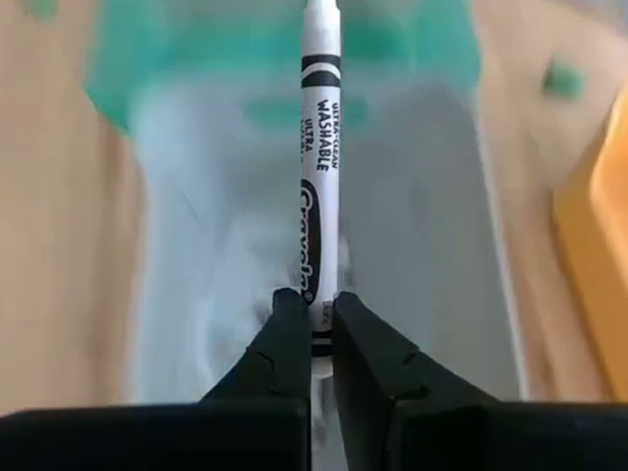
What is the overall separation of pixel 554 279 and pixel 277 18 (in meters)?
0.230

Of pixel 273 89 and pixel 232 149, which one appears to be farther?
pixel 232 149

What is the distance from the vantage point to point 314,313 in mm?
95

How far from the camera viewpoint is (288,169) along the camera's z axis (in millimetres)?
238

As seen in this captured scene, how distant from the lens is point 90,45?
0.950 ft

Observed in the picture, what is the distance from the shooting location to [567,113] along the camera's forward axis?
0.274 m

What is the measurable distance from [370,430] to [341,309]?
3.0 centimetres

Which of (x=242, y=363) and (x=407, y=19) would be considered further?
(x=407, y=19)

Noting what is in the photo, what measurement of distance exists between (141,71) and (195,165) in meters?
0.109

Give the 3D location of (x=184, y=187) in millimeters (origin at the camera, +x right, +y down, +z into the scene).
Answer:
(-66, -24, 222)

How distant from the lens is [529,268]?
0.789 feet

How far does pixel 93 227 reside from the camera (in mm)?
244

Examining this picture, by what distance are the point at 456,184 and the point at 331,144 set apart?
11.6 cm

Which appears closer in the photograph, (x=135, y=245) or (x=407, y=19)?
(x=135, y=245)

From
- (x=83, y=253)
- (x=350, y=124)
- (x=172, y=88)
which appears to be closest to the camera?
(x=172, y=88)

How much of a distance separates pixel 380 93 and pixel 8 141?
0.230 meters

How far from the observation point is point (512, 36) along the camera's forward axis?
29.5cm

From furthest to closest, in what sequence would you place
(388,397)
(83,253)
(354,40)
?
(354,40) > (83,253) > (388,397)

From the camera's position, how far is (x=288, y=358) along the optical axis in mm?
70

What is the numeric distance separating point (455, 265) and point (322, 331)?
161mm

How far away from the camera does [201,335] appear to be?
221 mm

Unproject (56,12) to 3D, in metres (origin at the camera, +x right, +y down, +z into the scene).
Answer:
(-0.182, -0.158, 0.300)

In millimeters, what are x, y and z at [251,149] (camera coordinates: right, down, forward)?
(-32, -44, 223)
